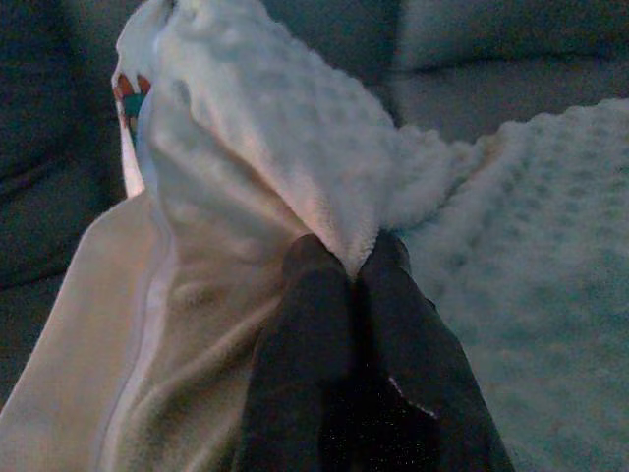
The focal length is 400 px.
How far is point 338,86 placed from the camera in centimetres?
15.4

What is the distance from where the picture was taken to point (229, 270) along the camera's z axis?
3.93 inches

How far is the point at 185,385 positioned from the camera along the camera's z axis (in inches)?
2.92

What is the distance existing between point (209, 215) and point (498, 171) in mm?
100

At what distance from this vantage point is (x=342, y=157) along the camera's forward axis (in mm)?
113

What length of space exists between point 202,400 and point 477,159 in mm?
124

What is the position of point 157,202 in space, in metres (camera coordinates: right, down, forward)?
(-0.045, -0.010, 0.112)

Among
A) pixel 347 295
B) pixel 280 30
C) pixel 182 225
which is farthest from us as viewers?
pixel 280 30

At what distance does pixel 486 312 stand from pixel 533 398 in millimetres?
21

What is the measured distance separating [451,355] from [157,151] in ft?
0.329

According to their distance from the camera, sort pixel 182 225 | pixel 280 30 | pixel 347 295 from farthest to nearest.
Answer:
1. pixel 280 30
2. pixel 182 225
3. pixel 347 295

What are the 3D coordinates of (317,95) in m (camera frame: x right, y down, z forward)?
(0.000, -0.049, 0.139)

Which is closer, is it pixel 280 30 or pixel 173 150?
pixel 173 150

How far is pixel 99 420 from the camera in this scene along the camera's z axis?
3.03 inches

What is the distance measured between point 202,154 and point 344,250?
54mm

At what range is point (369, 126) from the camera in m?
0.136

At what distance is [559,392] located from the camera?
0.082m

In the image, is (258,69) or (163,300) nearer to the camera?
(163,300)

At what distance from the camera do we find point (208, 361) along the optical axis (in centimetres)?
8.0

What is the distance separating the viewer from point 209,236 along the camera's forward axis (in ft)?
0.346

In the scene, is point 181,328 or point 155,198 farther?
point 155,198

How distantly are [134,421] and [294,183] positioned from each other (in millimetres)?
61

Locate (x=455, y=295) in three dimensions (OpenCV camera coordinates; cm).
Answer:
(3.4, 1.5, 9.9)
